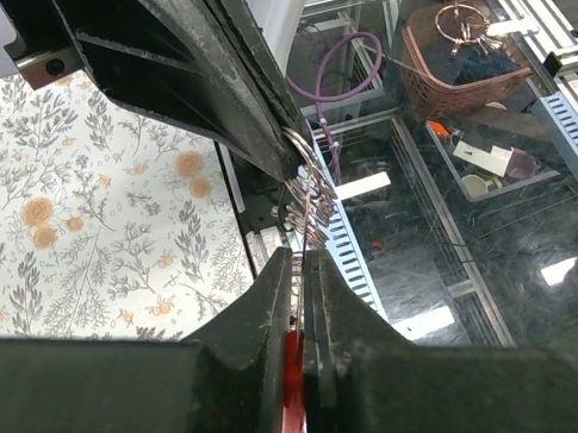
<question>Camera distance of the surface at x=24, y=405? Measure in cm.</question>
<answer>3.2 centimetres or so.</answer>
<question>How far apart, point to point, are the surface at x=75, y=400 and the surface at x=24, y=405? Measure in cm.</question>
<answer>Approximately 0.3 centimetres.</answer>
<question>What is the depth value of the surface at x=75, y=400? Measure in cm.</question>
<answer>That's 3.2 centimetres.</answer>
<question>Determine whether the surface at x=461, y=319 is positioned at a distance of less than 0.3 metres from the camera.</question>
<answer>No.</answer>
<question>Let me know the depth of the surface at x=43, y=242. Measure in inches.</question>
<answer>It's roughly 23.3 inches from the lens.</answer>
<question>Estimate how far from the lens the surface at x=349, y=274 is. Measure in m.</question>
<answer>It's about 0.561 metres away.</answer>
